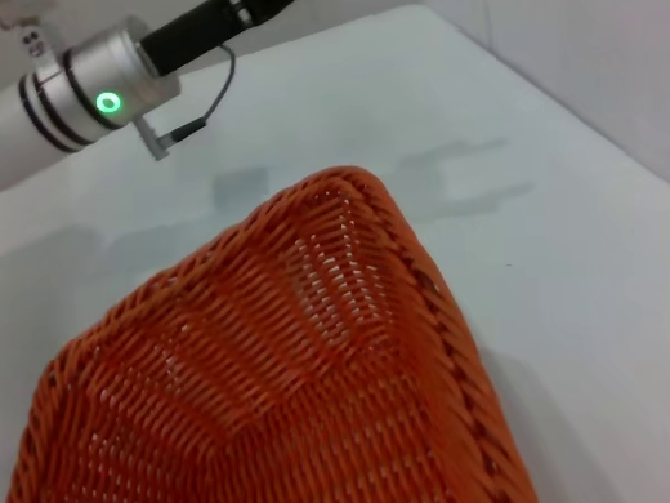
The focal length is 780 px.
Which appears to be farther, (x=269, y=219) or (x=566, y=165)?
(x=566, y=165)

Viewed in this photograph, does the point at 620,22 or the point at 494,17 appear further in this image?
the point at 494,17

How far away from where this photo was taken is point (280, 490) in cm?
39.3

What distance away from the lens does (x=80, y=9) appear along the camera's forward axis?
0.874 meters

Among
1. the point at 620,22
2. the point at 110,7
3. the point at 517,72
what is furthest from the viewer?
the point at 110,7

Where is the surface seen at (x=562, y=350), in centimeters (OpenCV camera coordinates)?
(12.4, 5.4, 42.5)

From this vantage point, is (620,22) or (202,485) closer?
(202,485)

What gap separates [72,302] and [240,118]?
0.265m

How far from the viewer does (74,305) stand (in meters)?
0.561

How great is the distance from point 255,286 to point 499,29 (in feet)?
1.322

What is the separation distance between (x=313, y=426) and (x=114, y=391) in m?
0.106

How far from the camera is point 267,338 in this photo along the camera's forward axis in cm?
43.5

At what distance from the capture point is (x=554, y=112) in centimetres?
62.7

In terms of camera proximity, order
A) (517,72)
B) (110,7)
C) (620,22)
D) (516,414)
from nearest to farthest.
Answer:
(516,414), (620,22), (517,72), (110,7)

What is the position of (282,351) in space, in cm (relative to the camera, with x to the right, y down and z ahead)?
(-3.0, 5.7, 44.1)

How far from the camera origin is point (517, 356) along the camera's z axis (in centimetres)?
42.9

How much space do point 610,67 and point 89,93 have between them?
34.7 centimetres

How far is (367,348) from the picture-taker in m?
0.449

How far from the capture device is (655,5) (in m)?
0.471

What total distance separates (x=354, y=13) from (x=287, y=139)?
0.931ft

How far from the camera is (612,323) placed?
433 mm

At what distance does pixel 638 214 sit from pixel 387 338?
7.45 inches

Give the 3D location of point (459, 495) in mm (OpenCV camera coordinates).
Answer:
(57, 111, 356)
